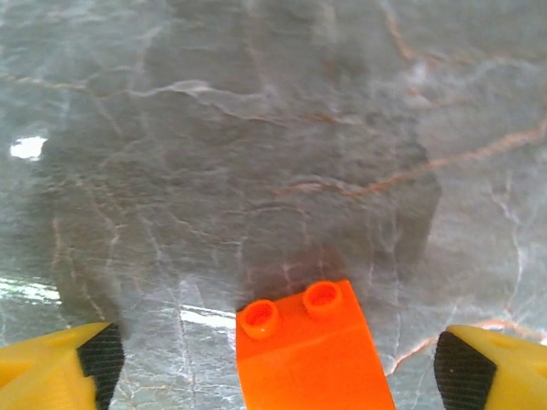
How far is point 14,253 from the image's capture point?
8.1cm

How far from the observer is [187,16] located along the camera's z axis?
6.2cm

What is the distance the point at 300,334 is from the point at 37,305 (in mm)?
66

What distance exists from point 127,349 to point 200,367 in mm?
22

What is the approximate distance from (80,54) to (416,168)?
7.1 cm

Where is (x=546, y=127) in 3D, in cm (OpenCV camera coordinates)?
(6.0, -1.7, 7.9)

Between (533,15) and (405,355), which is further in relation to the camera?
(405,355)

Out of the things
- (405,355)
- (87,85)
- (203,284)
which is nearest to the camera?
(87,85)

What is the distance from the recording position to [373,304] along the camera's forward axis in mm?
100

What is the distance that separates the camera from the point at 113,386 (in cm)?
9.0

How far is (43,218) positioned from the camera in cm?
7.8

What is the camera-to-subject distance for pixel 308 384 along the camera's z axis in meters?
0.079

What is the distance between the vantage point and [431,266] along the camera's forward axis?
9.5 cm

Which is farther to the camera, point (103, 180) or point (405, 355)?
point (405, 355)

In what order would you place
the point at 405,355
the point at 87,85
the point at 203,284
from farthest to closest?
the point at 405,355, the point at 203,284, the point at 87,85

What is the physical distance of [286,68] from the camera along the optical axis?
6.8 cm

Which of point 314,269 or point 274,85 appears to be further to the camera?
point 314,269

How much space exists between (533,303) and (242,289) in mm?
87

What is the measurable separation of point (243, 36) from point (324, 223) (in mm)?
44

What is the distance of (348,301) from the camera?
3.46 inches

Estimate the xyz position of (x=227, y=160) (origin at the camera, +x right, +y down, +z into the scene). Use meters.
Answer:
(-0.010, -0.009, 0.075)

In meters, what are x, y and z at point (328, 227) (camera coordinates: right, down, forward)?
(0.013, 0.005, 0.086)

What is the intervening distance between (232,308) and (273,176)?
0.130ft
